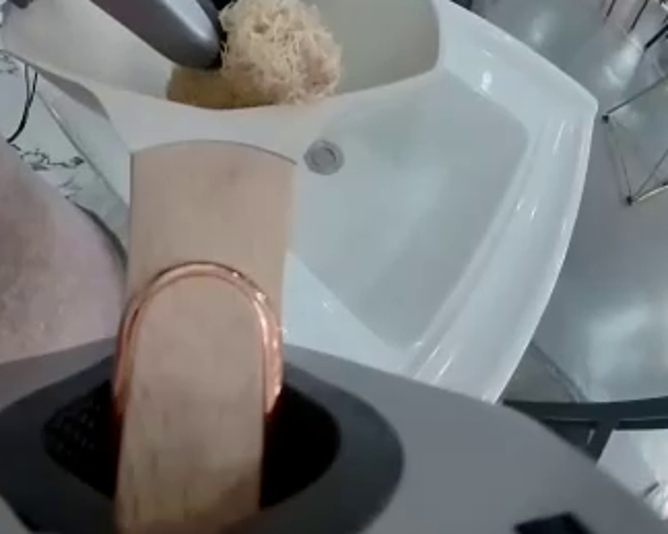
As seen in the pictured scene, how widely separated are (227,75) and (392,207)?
0.683 feet

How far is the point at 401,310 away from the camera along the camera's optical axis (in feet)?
0.838

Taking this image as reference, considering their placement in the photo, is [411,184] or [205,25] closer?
[205,25]

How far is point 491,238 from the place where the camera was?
0.281 meters

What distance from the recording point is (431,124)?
32.4 centimetres

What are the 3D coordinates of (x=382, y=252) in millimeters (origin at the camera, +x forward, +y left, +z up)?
(274, -40, 11)

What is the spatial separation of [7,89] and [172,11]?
0.872 metres

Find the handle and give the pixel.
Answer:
(203, 262)

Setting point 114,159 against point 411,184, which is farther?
point 411,184

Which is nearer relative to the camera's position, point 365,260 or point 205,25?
point 205,25

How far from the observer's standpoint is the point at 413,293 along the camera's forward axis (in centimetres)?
26.2

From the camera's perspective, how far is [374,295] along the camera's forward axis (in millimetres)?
259

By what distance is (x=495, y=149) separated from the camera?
0.327 meters

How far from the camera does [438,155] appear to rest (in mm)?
315

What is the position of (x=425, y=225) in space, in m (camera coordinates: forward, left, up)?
(0.287, -0.081, 0.034)

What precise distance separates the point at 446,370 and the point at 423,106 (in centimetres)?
25.7

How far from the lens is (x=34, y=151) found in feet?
1.958

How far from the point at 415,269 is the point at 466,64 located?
0.273 m
